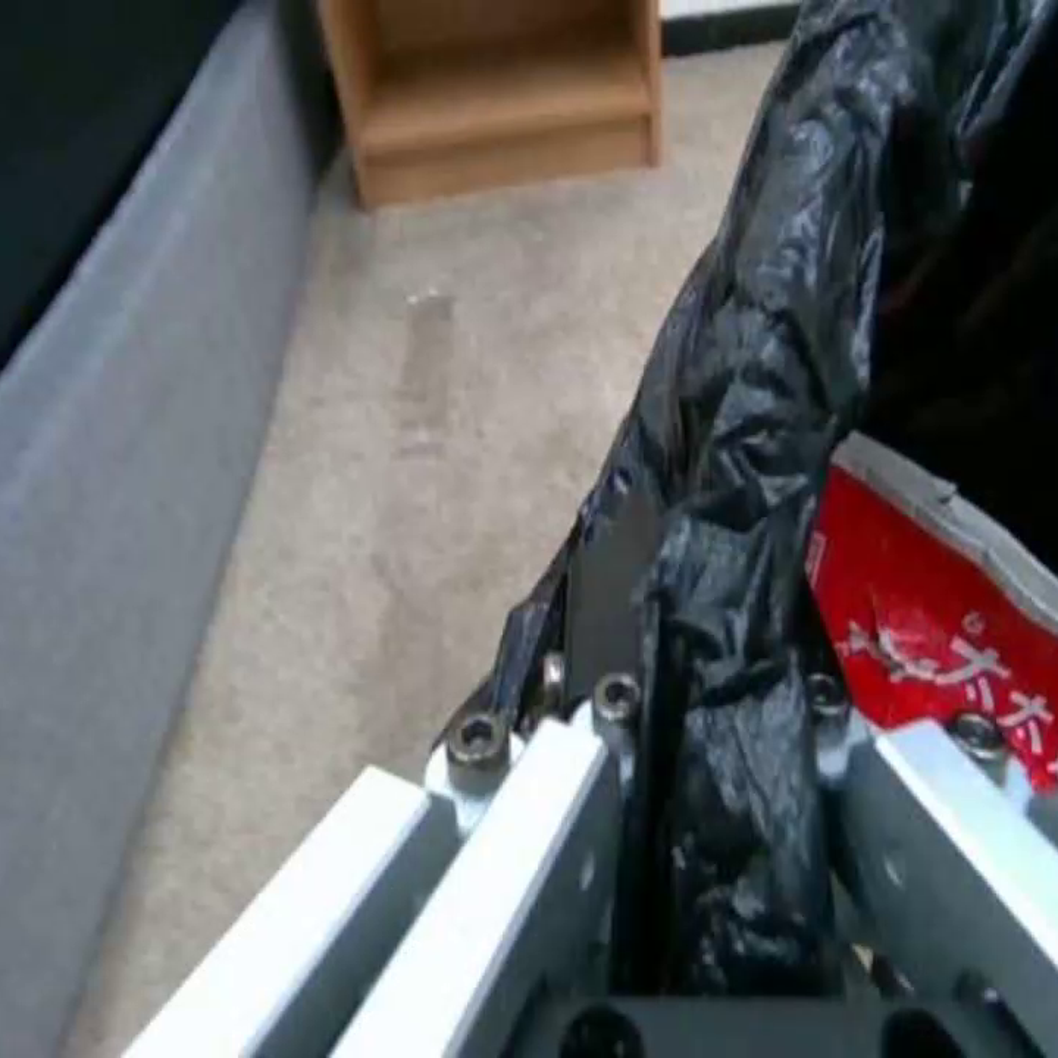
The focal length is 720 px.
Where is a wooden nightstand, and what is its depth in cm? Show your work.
Location: (492, 90)
Endpoints: (341, 103), (661, 103)
Span in the image = 661 - 341 = 320 px
Real span ≈ 39.5 cm
Depth = focal length * real span / span in the image = 720 * 39.5 / 320 = 88.9 cm
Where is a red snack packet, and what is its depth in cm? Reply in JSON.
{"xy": [1020, 661], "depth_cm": 22.9}
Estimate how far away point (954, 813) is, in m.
0.08
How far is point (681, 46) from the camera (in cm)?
117.9
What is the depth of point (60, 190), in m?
0.47
